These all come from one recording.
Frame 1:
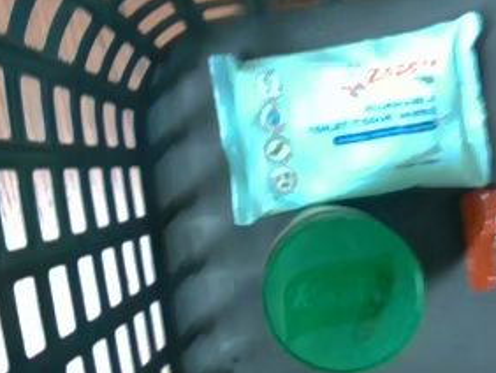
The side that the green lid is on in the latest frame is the right.
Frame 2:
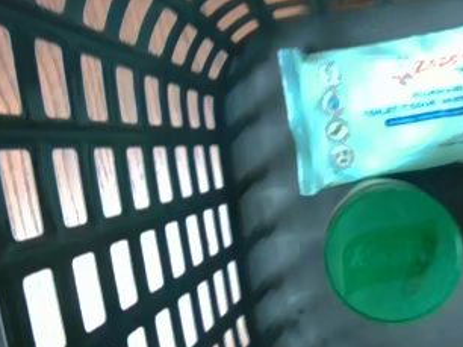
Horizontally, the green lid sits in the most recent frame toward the right.
